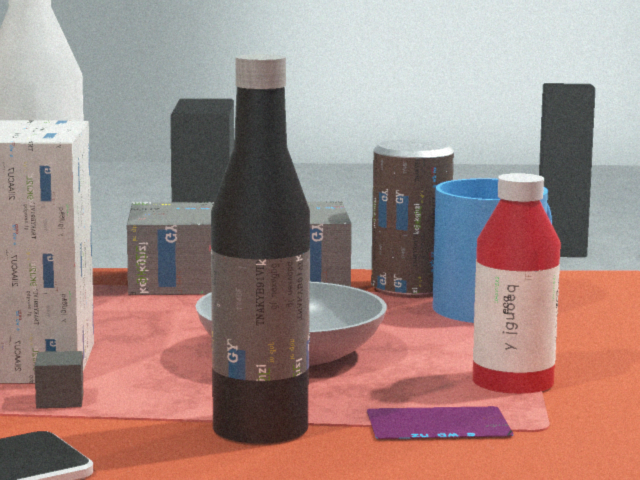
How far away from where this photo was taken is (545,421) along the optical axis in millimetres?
975

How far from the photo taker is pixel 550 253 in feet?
3.323

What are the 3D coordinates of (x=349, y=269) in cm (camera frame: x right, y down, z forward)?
(2.4, 2.4, 126.9)

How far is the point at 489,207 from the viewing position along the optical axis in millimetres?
1169

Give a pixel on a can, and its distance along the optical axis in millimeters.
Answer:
(406, 214), 1243 millimeters

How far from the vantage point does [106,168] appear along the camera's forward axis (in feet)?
18.257

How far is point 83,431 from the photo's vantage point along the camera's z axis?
0.954 meters

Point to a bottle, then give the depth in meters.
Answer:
(260, 270), 0.908 meters

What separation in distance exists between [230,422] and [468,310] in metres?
0.312

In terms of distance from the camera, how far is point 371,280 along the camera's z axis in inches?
50.63

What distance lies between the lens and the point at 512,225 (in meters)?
1.011

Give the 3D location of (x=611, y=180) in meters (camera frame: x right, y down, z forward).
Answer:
(1.030, -0.210, 5.430)

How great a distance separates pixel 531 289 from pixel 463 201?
177 millimetres

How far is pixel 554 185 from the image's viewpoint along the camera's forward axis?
167.63 inches

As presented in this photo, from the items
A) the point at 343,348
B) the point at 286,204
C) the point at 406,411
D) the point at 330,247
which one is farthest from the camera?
the point at 330,247

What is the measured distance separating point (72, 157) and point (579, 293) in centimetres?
48.3

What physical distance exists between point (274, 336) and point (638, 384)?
0.284m

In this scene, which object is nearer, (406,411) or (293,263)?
(293,263)

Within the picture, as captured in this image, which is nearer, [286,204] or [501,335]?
[286,204]
